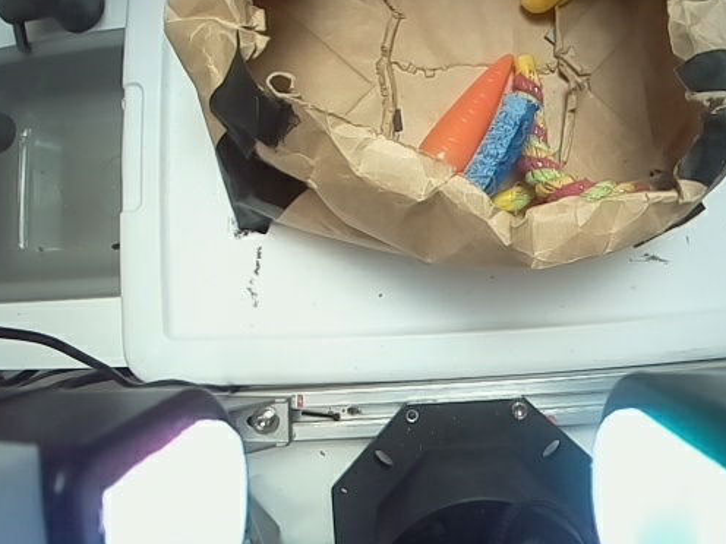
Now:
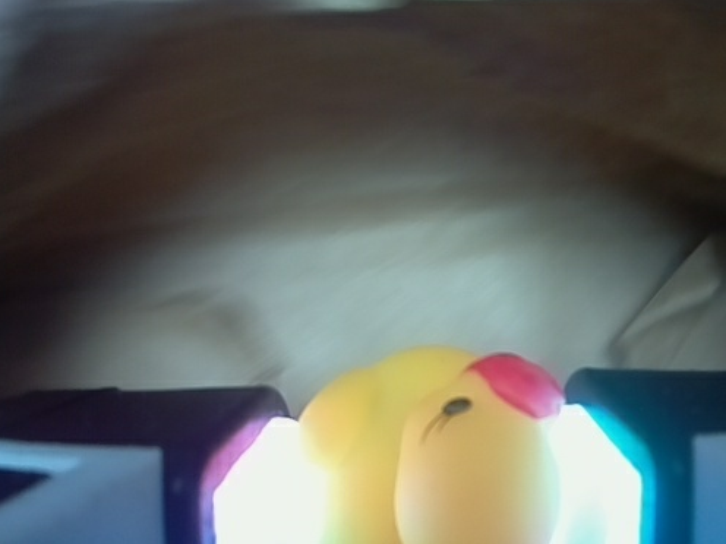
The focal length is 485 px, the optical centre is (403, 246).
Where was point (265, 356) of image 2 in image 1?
[399, 8]
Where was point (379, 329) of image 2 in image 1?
[451, 1]
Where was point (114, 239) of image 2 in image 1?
out of view
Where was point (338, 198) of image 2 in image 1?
out of view
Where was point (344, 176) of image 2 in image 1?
out of view
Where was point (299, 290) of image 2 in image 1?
out of view
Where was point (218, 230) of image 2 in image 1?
out of view
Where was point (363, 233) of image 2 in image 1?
out of view
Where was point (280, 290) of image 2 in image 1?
out of view
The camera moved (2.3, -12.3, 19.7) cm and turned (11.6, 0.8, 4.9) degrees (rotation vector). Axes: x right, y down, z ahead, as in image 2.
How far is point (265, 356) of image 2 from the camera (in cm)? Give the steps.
Match in image 1: (399, 8)
Lens distortion: small
Without the rotation = (399, 8) rotated by (-11.6, -0.8, -4.9) degrees = (378, 121)
Disparity in y = 121 - 356 = -235 px
Pixels from centre = 121 - 246 = -125 px
Depth = (focal length * move down - pixels from centre * move ahead) / disparity = (485 * (-12.3) - (-125) * 19.7) / (-235) = (-5965.5 - (-2462.5)) / (-235) = -3503 / (-235) = 14.9 cm
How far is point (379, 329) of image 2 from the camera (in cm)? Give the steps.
Match in image 1: (451, 1)
Lens distortion: small
Without the rotation = (451, 1) rotated by (-11.6, -0.8, -4.9) degrees = (425, 112)
Disparity in y = 112 - 329 = -217 px
Pixels from centre = 112 - 246 = -134 px
Depth = (focal length * move down - pixels from centre * move ahead) / disparity = (485 * (-12.3) - (-134) * 19.7) / (-217) = (-5965.5 - (-2639.8)) / (-217) = -3325.7 / (-217) = 15.3 cm
